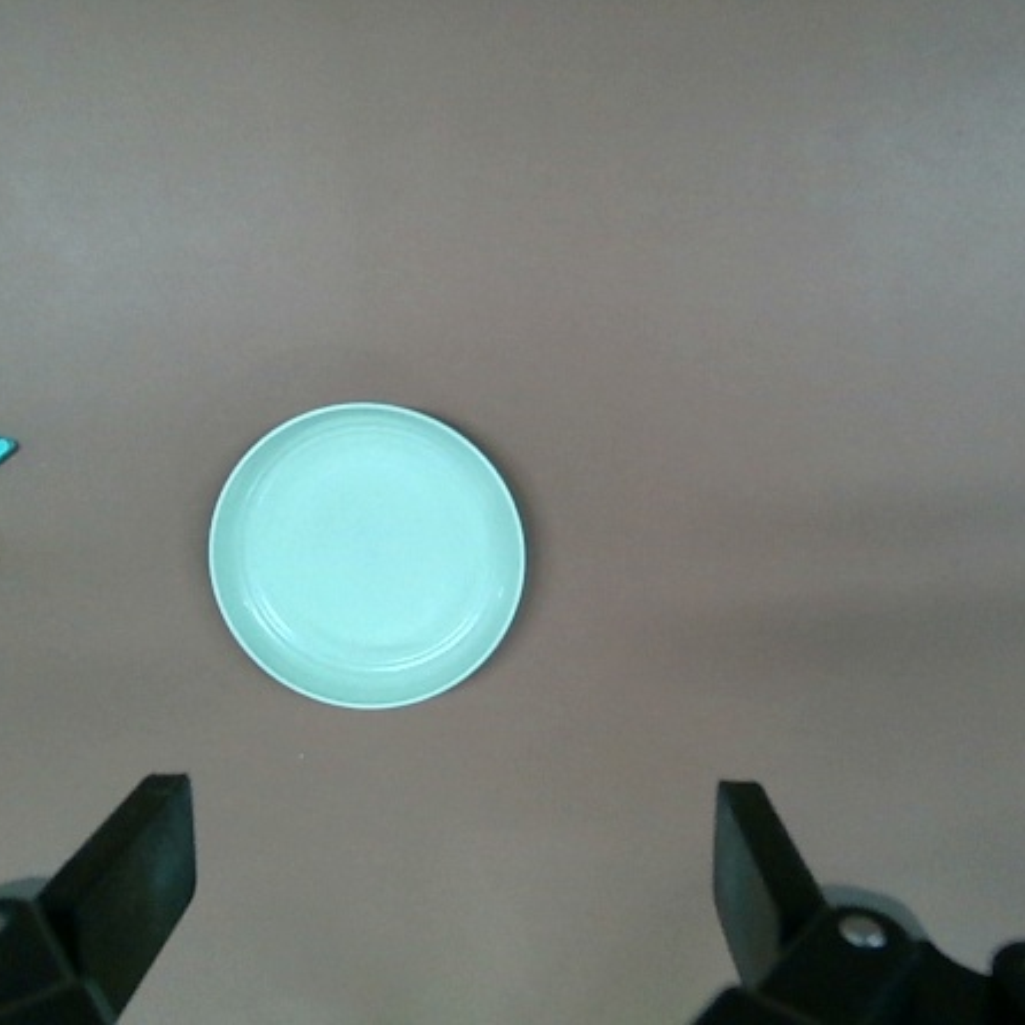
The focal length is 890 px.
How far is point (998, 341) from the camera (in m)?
0.562
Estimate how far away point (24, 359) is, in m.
0.565
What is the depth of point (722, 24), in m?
0.532
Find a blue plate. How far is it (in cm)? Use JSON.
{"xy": [364, 536], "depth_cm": 57.8}
